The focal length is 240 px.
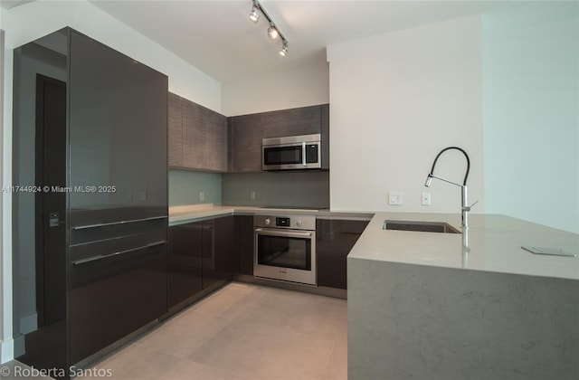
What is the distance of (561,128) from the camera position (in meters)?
2.18

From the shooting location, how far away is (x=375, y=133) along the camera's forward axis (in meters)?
2.43

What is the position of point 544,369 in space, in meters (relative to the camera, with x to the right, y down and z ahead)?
(0.67, 0.47, 0.63)

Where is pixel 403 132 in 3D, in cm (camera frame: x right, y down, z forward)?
(111, -56, 233)

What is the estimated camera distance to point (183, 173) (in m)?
2.96

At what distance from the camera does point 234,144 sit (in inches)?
124

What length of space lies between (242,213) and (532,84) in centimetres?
313

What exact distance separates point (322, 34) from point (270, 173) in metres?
1.71

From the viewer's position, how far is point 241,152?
310 cm

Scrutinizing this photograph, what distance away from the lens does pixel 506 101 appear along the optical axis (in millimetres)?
2320

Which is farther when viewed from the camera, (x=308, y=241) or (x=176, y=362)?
(x=308, y=241)

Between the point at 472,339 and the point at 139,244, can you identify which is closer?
the point at 472,339

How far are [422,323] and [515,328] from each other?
22 cm

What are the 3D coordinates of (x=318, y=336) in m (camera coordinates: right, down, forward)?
(0.23, 1.12, 1.85)

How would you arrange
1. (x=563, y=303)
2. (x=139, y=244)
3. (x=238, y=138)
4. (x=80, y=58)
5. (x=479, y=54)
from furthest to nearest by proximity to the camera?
1. (x=238, y=138)
2. (x=479, y=54)
3. (x=139, y=244)
4. (x=80, y=58)
5. (x=563, y=303)

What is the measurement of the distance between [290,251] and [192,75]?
251cm

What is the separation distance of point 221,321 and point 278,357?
26.4 inches

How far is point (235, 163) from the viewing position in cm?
314

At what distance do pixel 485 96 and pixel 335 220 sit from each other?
1.91 meters

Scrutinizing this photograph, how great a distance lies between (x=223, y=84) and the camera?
11.8ft

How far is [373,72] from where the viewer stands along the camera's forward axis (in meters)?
2.44

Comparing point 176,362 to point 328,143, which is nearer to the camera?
point 176,362

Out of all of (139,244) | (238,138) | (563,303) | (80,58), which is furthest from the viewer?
(238,138)
